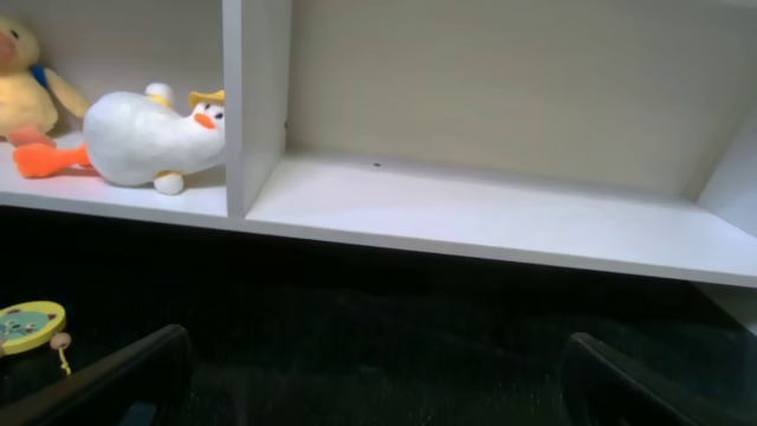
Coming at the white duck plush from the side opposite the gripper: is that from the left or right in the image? left
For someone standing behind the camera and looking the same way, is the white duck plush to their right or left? left
